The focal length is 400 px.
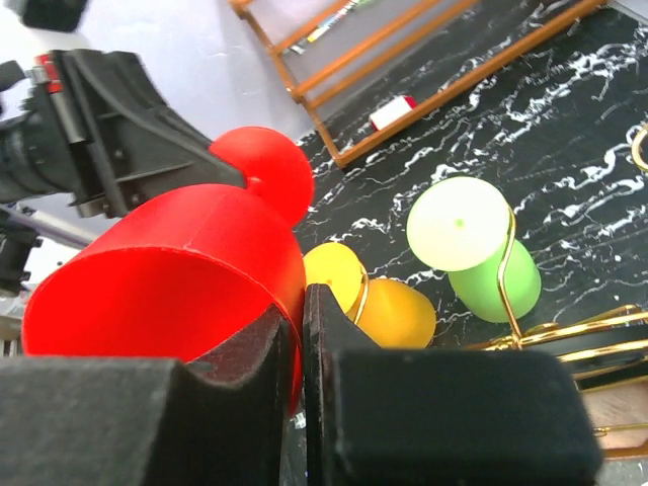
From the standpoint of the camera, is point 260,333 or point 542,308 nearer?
point 260,333

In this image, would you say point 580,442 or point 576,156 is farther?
point 576,156

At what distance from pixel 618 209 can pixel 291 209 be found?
44.8cm

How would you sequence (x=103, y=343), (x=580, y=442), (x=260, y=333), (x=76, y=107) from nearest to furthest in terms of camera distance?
(x=580, y=442), (x=260, y=333), (x=103, y=343), (x=76, y=107)

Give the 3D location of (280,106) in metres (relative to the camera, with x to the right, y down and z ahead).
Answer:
(-0.085, -0.273, 0.775)

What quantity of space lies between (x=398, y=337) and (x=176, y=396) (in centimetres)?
38.8

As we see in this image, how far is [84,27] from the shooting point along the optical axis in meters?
0.565

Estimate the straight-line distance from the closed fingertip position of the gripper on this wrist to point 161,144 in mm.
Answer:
157

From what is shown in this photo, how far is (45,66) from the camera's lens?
0.724ft

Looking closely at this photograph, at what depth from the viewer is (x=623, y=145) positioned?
0.514 m

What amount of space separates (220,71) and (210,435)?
0.729m

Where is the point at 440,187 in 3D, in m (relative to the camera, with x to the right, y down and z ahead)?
(0.091, -0.046, 0.311)

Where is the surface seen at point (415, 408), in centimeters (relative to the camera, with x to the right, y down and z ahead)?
(0.7, 1.3, 3.1)

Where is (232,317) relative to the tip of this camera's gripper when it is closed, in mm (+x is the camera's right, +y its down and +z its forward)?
(-30, 12, 15)

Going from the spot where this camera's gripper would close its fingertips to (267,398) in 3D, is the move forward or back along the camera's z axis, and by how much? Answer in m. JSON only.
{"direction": "back", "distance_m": 0.071}

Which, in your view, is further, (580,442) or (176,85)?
(176,85)

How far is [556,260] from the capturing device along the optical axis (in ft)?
1.638

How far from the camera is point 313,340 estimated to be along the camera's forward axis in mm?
96

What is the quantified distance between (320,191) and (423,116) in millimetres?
218

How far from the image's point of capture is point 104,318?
0.473 feet

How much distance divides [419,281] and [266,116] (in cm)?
44.8

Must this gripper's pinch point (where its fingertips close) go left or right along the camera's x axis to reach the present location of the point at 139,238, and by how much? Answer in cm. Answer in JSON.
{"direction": "left", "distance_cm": 4.2}

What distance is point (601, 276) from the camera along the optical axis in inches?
18.50

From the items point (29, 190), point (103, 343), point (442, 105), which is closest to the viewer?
point (103, 343)

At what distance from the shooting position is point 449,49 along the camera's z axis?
2.308 feet

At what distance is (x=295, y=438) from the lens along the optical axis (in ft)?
1.873

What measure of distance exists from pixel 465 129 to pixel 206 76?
1.449 ft
